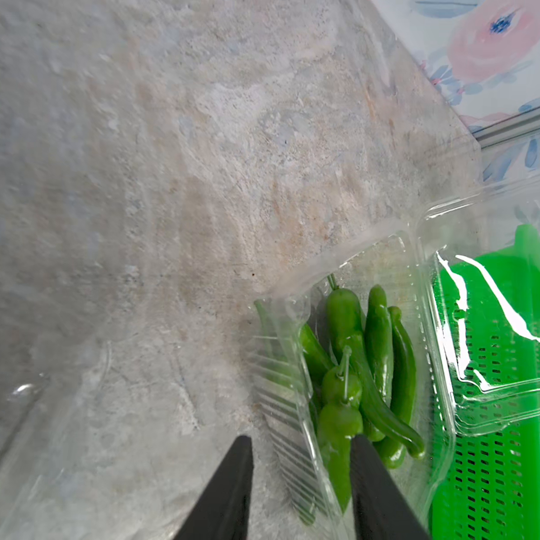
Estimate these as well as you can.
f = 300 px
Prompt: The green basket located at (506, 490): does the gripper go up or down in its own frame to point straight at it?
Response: down

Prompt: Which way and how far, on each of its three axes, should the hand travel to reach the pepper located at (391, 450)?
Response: right 52 mm, down 77 mm and forward 51 mm

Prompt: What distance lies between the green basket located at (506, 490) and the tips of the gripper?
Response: 264 mm

